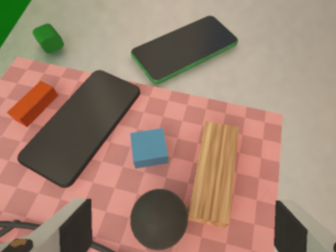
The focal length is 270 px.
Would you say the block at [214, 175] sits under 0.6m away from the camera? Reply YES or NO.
YES

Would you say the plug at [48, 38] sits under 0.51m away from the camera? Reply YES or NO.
YES

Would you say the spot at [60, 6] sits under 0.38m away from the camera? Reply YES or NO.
NO

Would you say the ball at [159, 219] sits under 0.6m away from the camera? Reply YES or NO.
YES

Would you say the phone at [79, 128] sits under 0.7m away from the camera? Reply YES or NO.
YES

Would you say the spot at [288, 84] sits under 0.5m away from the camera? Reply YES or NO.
YES

